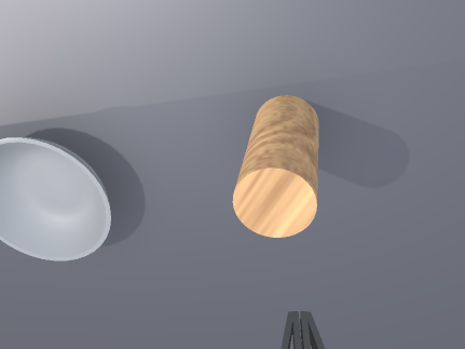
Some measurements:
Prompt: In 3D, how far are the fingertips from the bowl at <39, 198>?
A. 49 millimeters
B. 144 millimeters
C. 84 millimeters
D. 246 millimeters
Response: D

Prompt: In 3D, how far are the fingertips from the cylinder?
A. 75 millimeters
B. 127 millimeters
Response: A

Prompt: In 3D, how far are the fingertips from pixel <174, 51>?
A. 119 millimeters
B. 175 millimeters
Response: B

